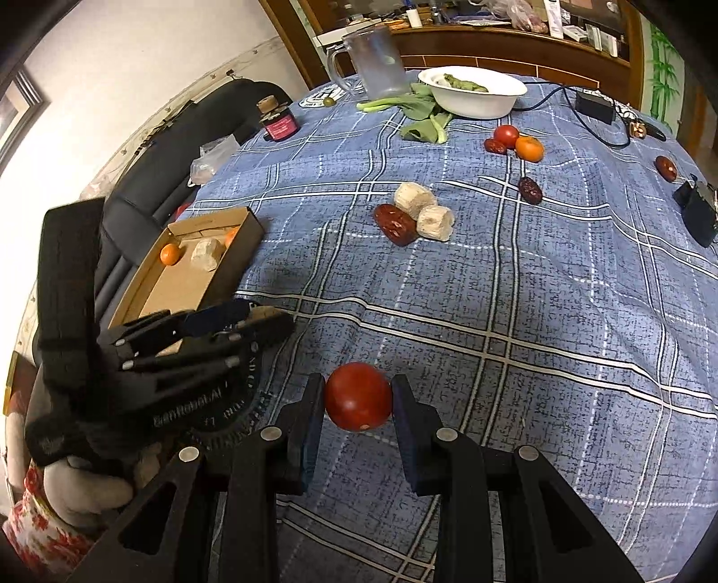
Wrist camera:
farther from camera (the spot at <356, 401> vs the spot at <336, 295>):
spot at <336, 295>
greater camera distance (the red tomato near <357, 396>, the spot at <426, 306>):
spot at <426, 306>
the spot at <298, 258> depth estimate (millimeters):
251
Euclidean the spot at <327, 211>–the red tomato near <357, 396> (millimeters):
222
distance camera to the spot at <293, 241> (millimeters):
270
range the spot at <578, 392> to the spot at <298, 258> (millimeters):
252
